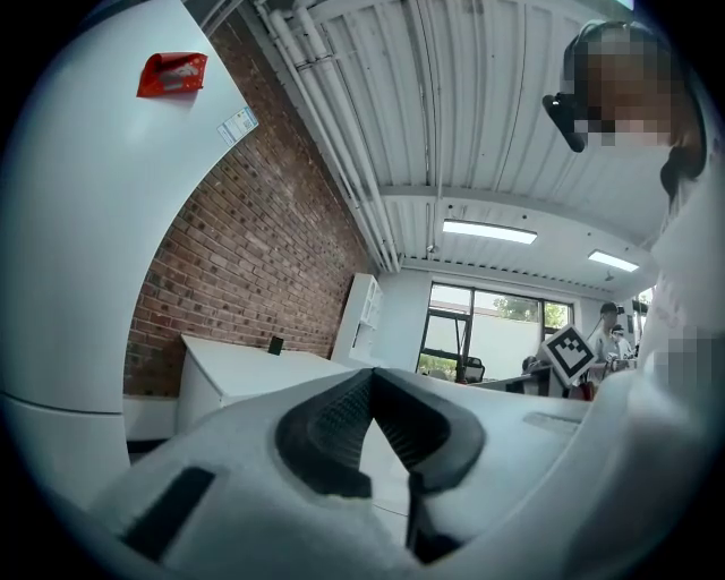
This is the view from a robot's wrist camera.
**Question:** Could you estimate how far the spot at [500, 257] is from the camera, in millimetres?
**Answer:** 2747

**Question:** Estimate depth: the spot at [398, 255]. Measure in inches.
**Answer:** 142.8

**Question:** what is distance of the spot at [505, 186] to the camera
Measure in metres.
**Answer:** 1.512

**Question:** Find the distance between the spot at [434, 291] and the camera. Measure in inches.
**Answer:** 146.9

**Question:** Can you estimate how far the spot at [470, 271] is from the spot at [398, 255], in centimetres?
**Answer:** 158.2

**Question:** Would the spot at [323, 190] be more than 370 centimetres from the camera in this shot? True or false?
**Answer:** False

